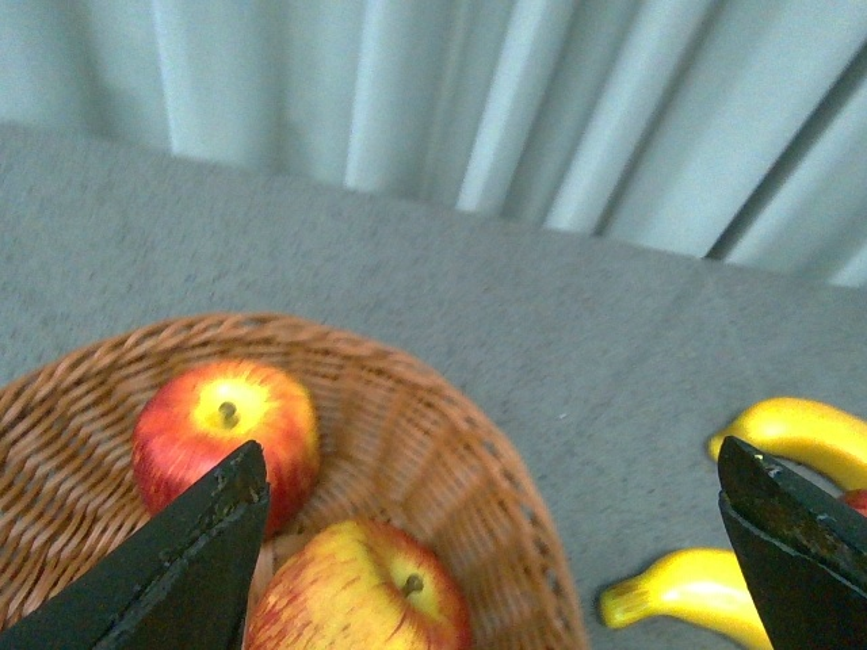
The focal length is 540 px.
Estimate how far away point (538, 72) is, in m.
0.398
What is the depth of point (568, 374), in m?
0.361
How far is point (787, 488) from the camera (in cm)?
8.3
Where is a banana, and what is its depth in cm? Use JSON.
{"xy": [808, 432], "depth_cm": 33.7}
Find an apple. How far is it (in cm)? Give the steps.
Location: (366, 588)
Opposite edges: (268, 584), (457, 584)
Apparent size = 457 - 268 = 189 px
True size ≈ 6.2 cm
Depth = focal length * true size / apparent size = 540 * 6.2 / 189 = 17.7 cm
